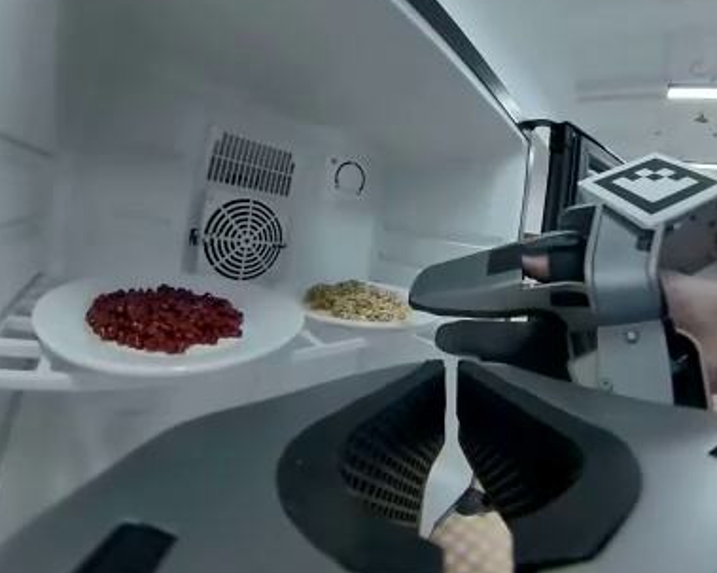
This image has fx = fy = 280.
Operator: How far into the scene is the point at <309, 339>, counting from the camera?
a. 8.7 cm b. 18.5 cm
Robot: b.
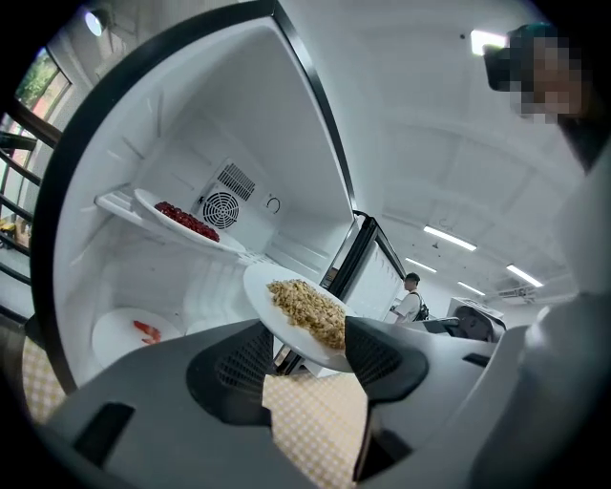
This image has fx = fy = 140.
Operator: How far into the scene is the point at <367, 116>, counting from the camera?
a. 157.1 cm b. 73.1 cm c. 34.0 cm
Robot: a.
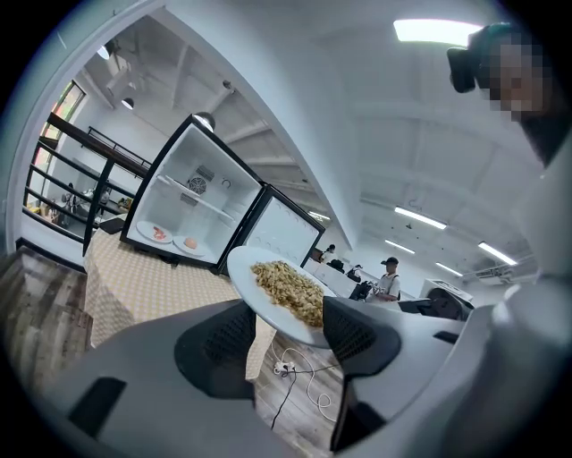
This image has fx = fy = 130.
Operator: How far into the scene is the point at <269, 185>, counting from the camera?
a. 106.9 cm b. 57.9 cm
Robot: b.
